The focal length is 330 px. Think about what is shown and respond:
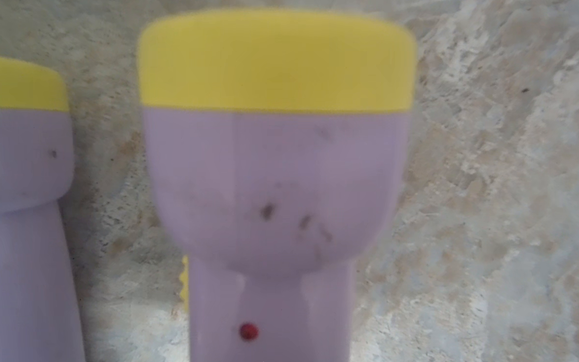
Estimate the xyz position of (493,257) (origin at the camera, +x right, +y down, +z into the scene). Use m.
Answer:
(0.076, 0.027, 0.125)

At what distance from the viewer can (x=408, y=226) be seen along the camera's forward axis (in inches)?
4.75

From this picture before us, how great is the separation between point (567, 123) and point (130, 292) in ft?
0.539

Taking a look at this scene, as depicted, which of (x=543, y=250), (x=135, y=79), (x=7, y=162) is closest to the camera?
(x=7, y=162)

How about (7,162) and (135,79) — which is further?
(135,79)

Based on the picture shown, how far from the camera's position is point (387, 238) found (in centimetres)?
12.0

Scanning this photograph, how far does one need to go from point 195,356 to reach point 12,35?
10.8cm

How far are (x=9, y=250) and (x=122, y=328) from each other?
0.162ft

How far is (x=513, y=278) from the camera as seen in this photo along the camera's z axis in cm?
12.7

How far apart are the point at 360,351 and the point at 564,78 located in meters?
0.116

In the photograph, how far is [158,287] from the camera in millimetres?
112

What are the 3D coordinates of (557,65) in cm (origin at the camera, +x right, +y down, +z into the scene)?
(9.1, -3.6, 12.1)

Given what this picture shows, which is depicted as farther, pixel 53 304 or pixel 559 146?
pixel 559 146

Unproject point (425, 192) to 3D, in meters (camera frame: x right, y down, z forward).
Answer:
(0.048, 0.004, 0.120)

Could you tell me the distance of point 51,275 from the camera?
8.6 cm

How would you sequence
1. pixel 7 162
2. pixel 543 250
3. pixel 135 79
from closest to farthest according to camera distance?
pixel 7 162, pixel 135 79, pixel 543 250

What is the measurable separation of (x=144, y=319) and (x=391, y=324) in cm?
9.1

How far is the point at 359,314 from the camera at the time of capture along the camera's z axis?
0.399 ft

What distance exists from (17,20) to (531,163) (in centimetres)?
17.8

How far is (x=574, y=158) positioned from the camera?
0.125m

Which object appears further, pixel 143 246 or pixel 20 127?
pixel 143 246

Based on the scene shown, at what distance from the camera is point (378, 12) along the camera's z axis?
113mm

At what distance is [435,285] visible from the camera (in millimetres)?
124
